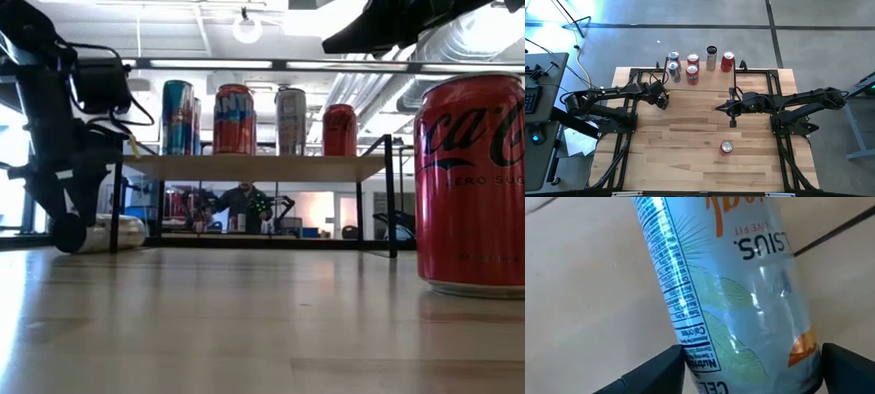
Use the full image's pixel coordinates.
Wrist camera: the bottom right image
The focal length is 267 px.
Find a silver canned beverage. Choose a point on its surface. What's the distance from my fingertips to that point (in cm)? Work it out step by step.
Where the fingertips would meet: at (756, 357), depth ~ 11.0 cm
Silver canned beverage: at (729, 284), depth ~ 8.9 cm
Forward = object depth - fingertip depth = 8.9 - 11.0 = -2.1 cm
Right of the fingertips ~ -1.1 cm
Down from the fingertips ~ -2.8 cm
Straight-line distance = sqrt(forward**2 + right**2 + down**2) = sqrt((-2.1)**2 + (-1.1)**2 + (-2.8)**2) = 3.7 cm
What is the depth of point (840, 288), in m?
0.145
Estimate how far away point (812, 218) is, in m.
0.141
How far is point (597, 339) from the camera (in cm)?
14.1
